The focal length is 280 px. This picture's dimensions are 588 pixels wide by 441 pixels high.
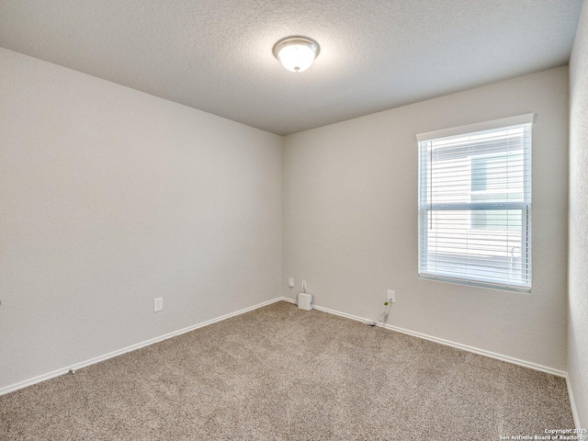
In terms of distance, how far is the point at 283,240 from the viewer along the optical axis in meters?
4.00

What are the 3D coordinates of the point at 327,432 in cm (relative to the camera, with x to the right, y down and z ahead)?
(18, 117, 155)

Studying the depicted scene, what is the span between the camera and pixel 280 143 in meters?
3.98

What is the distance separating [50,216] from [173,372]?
1482mm

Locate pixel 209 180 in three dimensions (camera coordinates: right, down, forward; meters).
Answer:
(-0.93, -0.44, 3.12)

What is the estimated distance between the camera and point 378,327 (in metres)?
3.03

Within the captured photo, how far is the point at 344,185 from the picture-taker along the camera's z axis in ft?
10.9

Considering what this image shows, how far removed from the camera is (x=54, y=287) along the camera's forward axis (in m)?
2.11

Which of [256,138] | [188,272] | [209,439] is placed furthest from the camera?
[256,138]

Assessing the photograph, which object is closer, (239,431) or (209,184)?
(239,431)

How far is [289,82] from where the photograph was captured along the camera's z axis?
2.35 meters

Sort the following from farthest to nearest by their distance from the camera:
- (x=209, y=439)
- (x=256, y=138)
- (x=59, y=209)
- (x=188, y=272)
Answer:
(x=256, y=138)
(x=188, y=272)
(x=59, y=209)
(x=209, y=439)

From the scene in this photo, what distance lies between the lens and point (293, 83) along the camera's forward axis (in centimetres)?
237

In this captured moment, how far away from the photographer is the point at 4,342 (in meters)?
1.91

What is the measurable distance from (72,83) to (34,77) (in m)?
0.22

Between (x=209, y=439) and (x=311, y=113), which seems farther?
(x=311, y=113)

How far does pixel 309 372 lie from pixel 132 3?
8.50ft

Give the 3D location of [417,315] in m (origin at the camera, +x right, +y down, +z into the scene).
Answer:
(1.23, 0.94, 2.80)

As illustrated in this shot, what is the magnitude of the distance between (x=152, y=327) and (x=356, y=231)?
2303 mm

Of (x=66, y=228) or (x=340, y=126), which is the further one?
(x=340, y=126)

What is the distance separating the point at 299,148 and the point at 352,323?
90.2 inches

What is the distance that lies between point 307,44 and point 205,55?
2.38 ft

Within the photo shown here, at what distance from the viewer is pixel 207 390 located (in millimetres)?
1922
